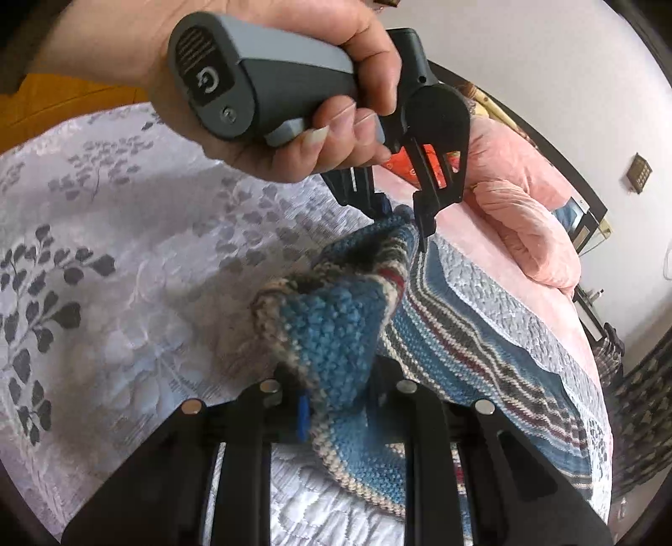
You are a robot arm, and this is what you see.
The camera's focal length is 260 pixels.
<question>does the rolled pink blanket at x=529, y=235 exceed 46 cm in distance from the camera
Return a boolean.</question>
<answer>true</answer>
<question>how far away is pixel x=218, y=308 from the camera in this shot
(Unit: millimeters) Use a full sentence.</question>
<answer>Relative to the camera, pixel x=218, y=308 sits at a depth of 192 mm.</answer>
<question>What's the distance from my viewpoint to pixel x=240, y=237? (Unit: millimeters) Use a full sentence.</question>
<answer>Along the camera's viewing axis, pixel x=240, y=237 is 262 mm out.</answer>
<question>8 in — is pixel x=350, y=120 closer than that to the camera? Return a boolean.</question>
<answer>true</answer>
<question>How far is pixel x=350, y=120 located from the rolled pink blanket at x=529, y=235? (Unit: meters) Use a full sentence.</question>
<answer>Pixel x=350, y=120 and the rolled pink blanket at x=529, y=235 sit about 0.757 m from each other.</answer>
